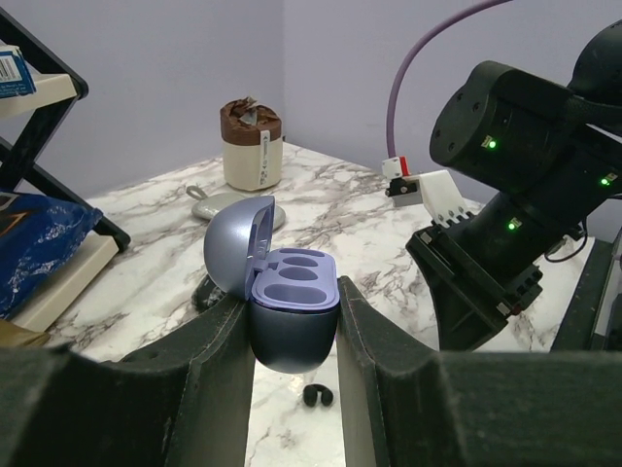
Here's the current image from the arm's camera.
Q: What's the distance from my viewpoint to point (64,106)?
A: 41.5cm.
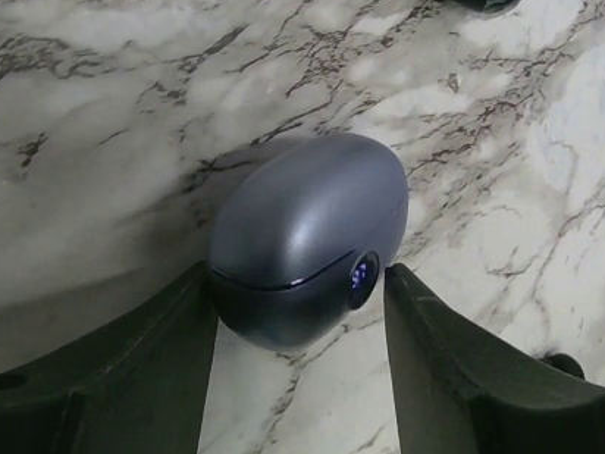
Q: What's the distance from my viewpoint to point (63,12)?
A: 12.1cm.
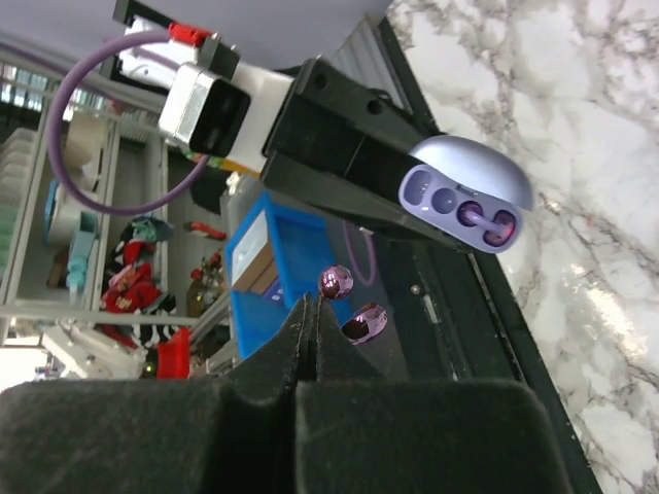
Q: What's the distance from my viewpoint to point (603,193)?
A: 34.8cm.
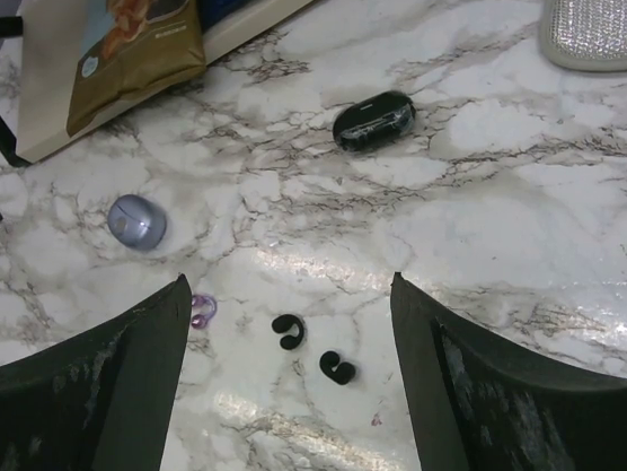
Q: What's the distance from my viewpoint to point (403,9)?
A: 38.5cm.
